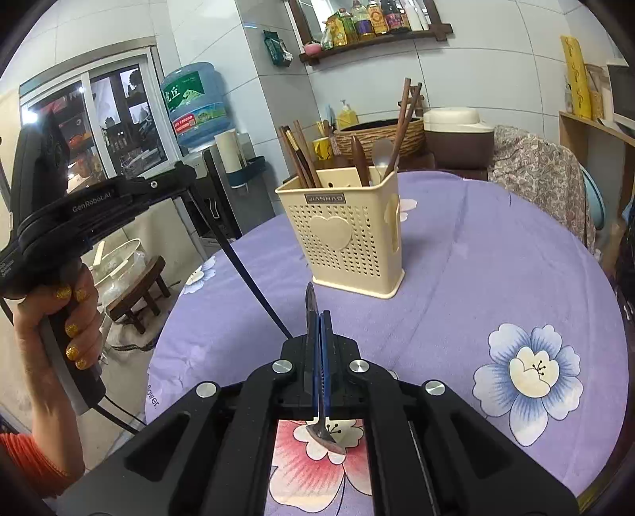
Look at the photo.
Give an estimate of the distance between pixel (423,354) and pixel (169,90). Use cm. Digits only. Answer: 119.8
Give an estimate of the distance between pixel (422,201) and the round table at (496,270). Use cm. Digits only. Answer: 25.6
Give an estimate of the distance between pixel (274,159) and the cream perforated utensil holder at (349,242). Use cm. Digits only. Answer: 88.3
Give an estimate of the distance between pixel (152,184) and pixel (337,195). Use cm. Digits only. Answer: 17.8
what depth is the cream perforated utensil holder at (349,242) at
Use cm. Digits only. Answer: 28.6
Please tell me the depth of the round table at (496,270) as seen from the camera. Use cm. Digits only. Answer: 28.0
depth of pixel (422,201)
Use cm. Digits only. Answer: 49.3
